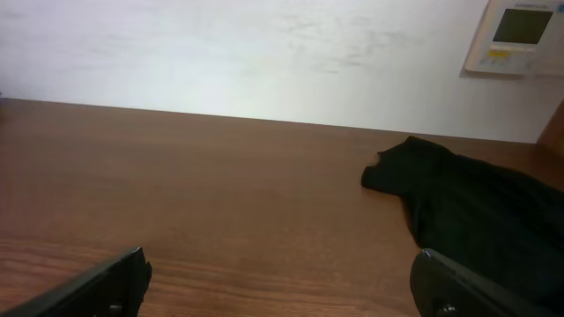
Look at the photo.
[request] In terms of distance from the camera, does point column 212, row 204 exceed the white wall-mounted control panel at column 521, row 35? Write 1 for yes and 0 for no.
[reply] 0
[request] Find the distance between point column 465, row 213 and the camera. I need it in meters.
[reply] Roughly 0.361 m.
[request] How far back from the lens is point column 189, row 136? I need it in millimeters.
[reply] It's roughly 528 mm from the lens.
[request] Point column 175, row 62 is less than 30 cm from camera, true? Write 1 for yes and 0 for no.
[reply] 0
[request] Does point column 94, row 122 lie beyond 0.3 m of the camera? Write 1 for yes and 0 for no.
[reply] 1
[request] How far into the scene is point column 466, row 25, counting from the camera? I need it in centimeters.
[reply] It's roughly 50.7 cm from the lens.
